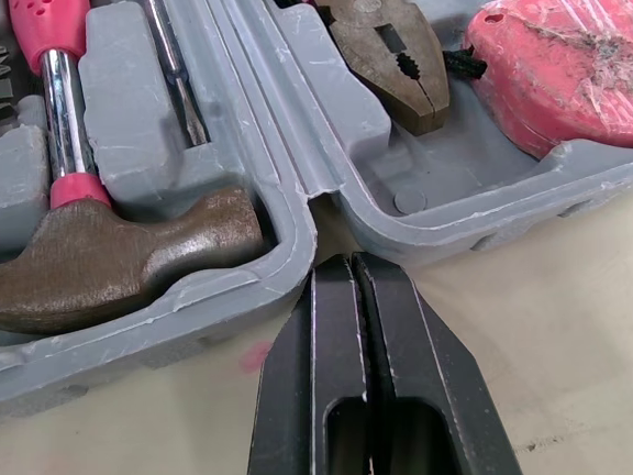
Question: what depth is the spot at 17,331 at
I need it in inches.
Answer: Close to 3.2 in.

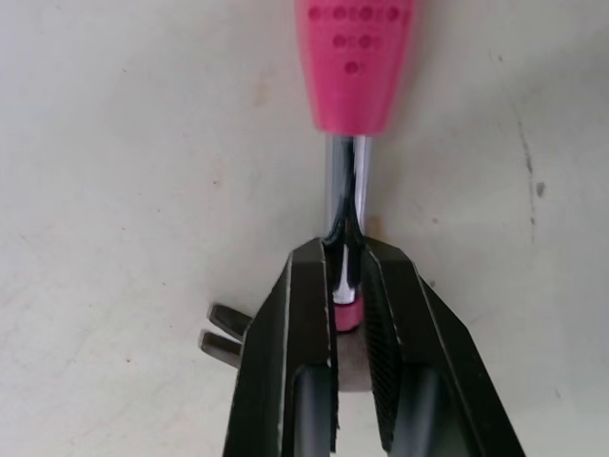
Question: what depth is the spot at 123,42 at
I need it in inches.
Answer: Close to 2.9 in.

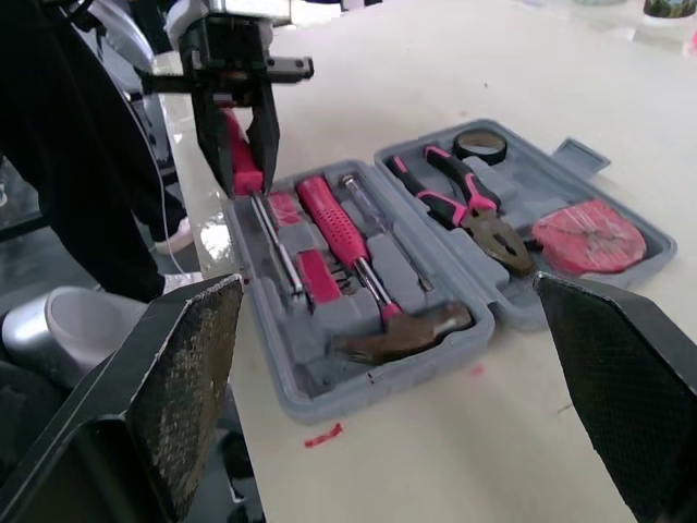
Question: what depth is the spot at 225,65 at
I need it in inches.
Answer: Close to 9.9 in.

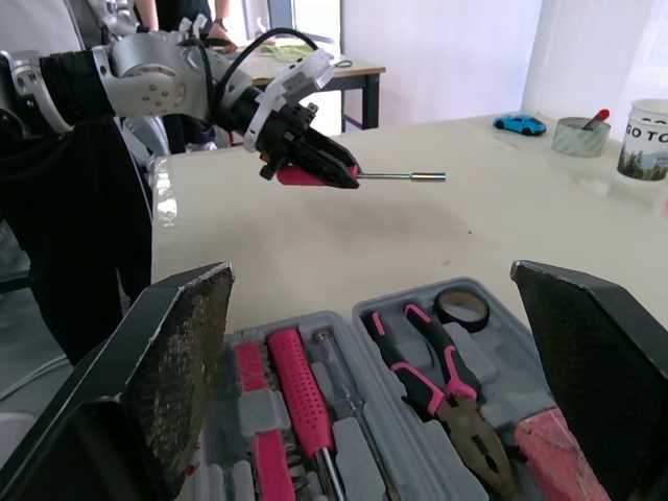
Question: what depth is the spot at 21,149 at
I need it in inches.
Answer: Close to 14.0 in.

